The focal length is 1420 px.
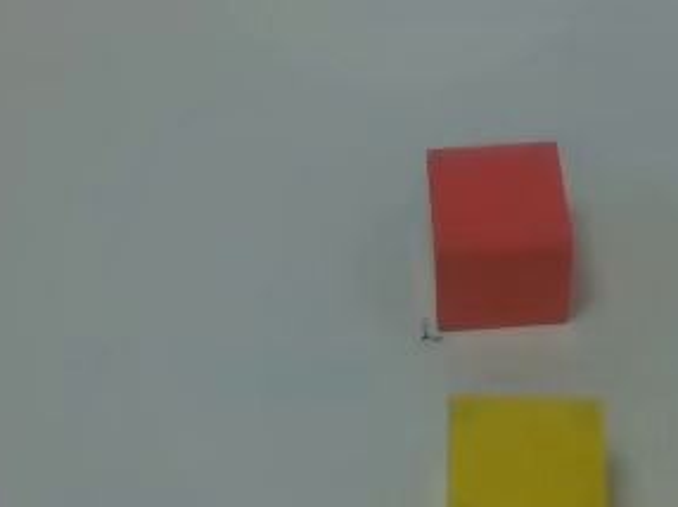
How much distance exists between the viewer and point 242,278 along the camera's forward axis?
45.5 centimetres

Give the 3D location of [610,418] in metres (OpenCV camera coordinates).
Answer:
(0.079, 0.048, 0.414)

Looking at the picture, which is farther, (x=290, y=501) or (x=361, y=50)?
(x=361, y=50)

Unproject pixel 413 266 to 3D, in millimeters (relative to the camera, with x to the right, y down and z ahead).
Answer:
(24, 4, 454)

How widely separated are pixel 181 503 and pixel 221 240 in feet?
0.323

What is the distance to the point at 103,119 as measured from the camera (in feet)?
1.666

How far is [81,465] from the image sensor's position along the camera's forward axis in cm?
41.4

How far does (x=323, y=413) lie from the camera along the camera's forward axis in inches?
16.53

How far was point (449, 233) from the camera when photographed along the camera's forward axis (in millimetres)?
413

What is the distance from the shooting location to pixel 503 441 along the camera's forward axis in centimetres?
36.5

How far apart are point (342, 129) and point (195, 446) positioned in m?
0.136

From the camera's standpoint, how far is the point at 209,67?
52.2 centimetres

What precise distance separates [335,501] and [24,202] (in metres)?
0.160

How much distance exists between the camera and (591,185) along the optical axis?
473 mm

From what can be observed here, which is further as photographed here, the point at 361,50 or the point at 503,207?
the point at 361,50

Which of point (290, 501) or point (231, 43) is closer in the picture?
point (290, 501)

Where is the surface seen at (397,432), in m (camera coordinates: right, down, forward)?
(0.017, 0.052, 0.414)

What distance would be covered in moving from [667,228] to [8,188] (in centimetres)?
22.1

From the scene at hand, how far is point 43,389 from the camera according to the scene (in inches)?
17.04

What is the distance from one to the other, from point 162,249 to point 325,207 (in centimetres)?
5.6

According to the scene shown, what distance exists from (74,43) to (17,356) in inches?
5.65
